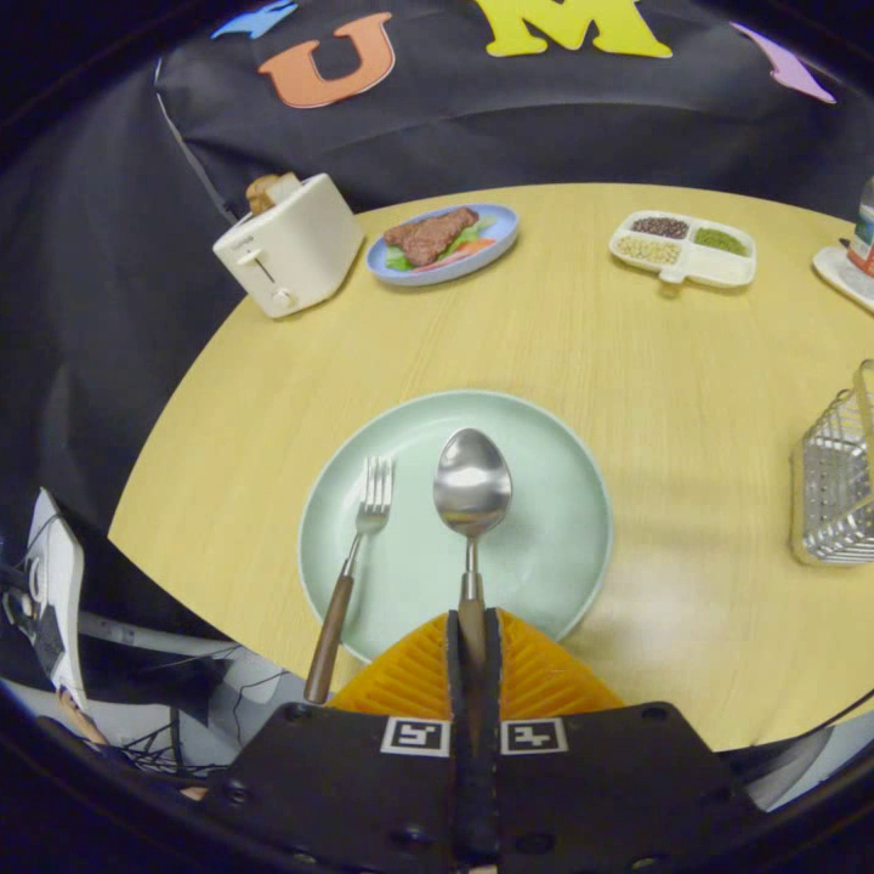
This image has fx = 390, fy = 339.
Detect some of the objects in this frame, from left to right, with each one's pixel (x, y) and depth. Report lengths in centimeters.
1. white toaster: [291, 256], 37.6 cm
2. fork with brown handle: [372, 516], 26.2 cm
3. cooked steak: [421, 242], 43.0 cm
4. blue oval plate: [497, 226], 44.6 cm
5. light green plate: [545, 563], 22.1 cm
6. white divided tray: [685, 259], 33.1 cm

